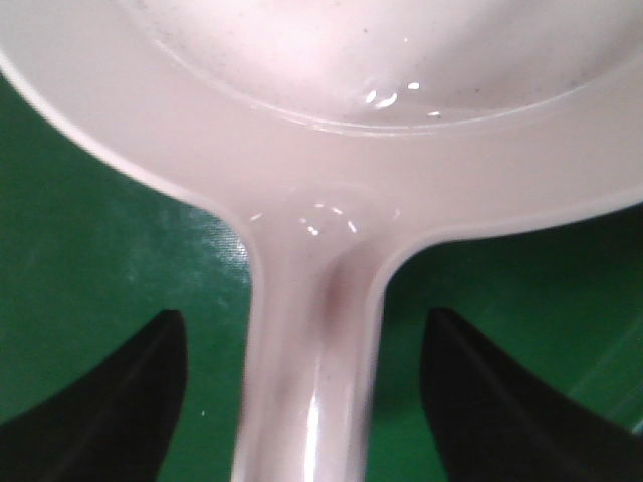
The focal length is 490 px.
Work out how much the end effector should move sideways and vertically to point at the dustpan handle seen at x=306, y=403.
0.0 inches left, then 0.2 inches down
